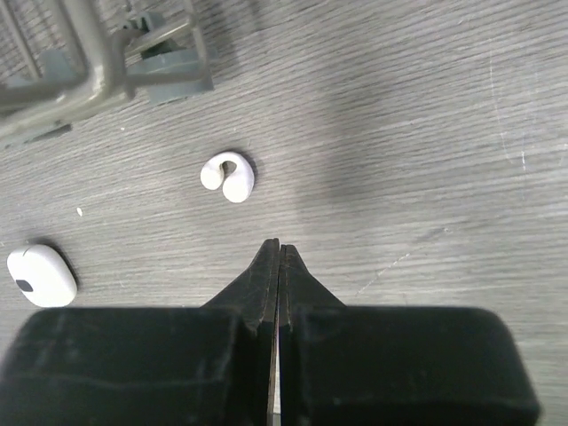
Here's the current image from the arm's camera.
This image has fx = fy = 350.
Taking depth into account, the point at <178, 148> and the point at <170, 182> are 2.3 cm apart.
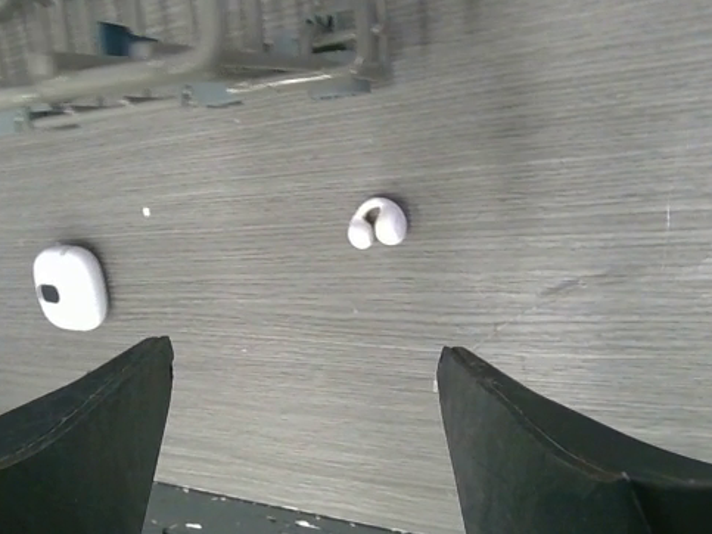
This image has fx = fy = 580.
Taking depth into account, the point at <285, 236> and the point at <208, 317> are 7.4 cm apart.
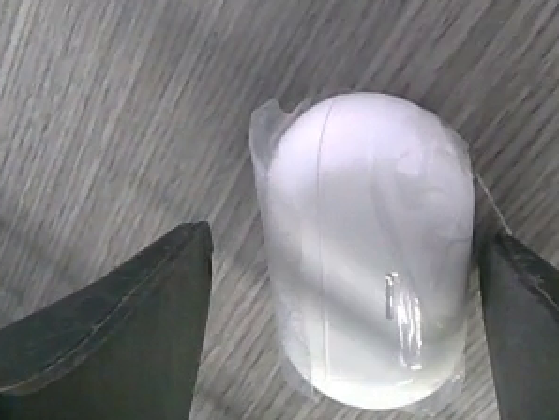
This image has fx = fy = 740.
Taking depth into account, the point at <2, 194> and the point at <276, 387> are 8.8 cm apart.
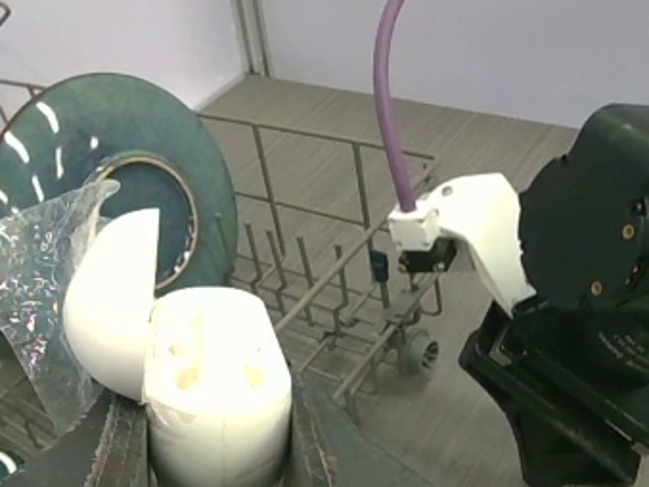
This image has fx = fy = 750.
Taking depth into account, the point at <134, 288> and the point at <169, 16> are 85.5 cm apart.
